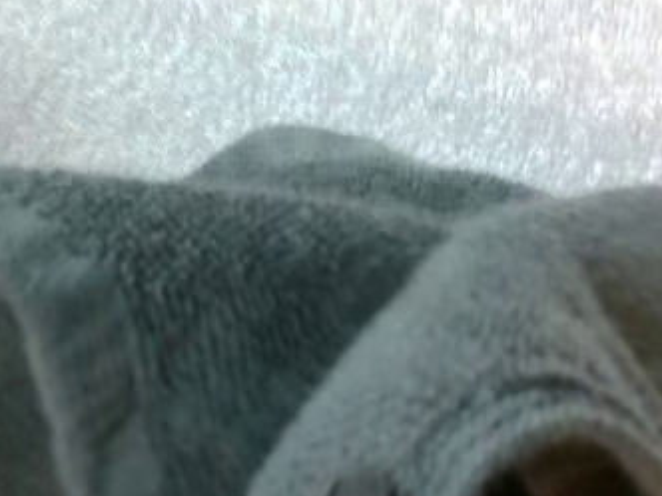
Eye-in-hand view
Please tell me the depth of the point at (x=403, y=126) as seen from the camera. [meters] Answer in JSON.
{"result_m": 0.347}
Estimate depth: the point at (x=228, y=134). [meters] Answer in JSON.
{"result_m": 0.358}
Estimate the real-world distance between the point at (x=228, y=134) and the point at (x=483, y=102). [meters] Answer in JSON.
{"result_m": 0.075}
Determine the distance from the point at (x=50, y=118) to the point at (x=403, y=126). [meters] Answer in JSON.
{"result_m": 0.108}
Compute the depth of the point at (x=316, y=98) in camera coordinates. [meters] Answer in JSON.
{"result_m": 0.355}
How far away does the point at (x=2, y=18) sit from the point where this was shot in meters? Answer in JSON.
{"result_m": 0.383}
